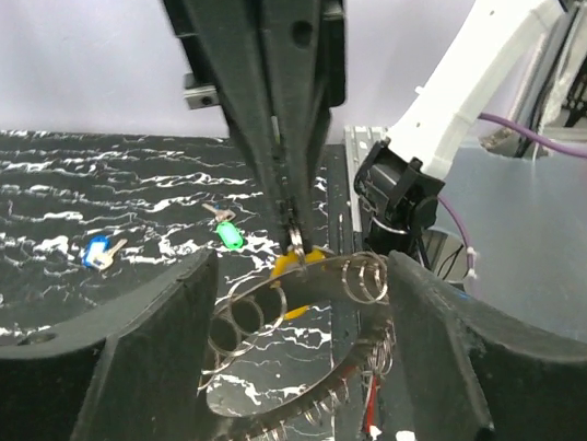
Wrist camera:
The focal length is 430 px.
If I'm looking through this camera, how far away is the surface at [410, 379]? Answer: 114 millimetres.
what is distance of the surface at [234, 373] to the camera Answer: 428 millimetres.
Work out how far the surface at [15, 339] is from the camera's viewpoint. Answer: 451 millimetres.
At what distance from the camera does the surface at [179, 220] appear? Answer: 585 millimetres.
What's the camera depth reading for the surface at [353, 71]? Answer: 677 millimetres.
